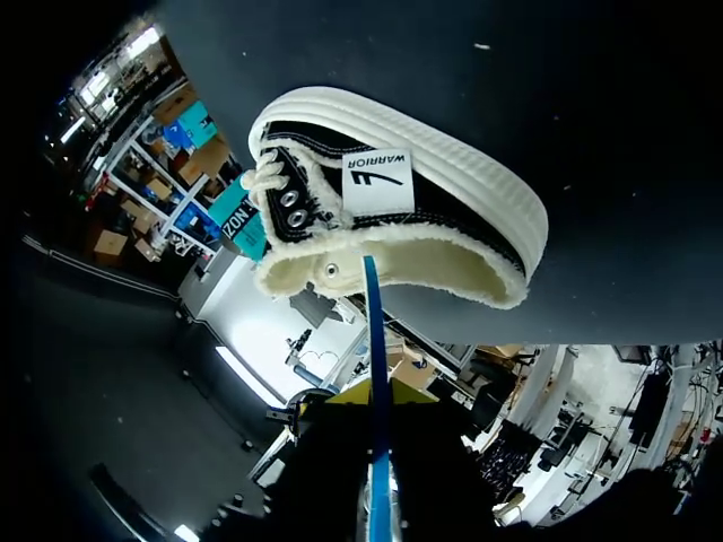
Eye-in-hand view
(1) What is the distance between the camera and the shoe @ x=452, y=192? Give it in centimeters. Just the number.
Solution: 9.9
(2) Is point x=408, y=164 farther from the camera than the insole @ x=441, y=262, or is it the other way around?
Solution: insole @ x=441, y=262
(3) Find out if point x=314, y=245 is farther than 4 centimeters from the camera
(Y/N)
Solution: Y
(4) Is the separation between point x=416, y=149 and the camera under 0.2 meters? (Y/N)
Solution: Y
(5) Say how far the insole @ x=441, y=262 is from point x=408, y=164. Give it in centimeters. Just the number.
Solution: 6.8
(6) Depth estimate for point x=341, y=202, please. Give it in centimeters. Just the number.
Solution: 10.8
